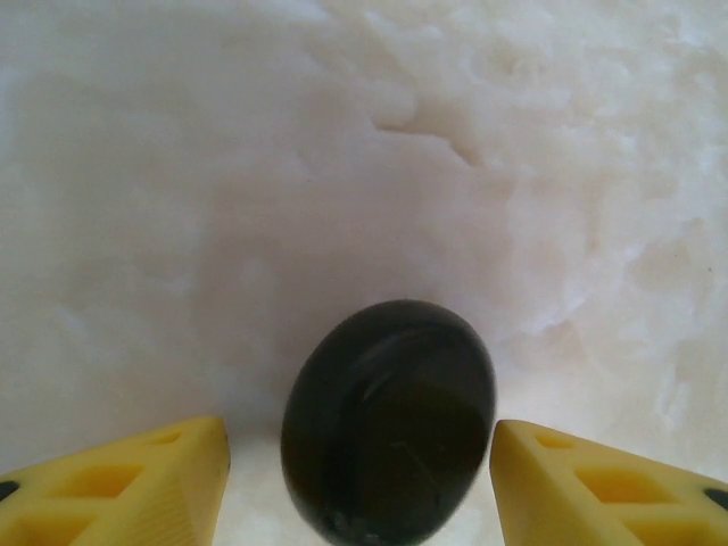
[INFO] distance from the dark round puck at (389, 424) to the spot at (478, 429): 23mm
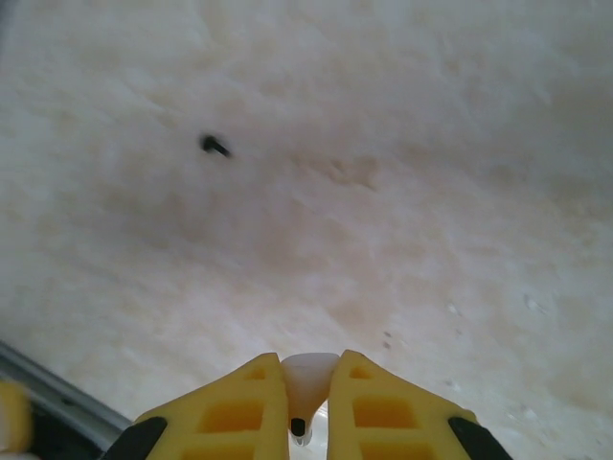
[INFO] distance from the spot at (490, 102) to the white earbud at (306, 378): 271mm
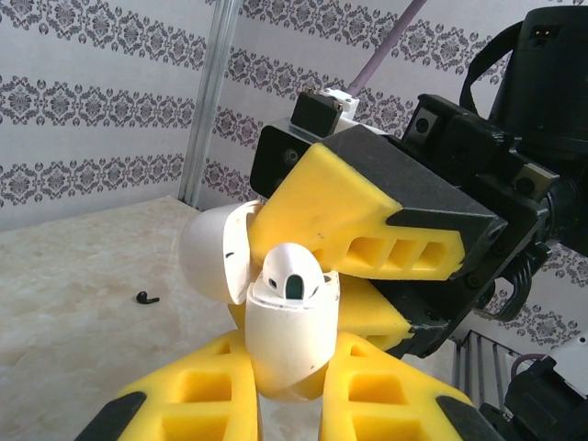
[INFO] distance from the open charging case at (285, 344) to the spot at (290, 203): 40mm
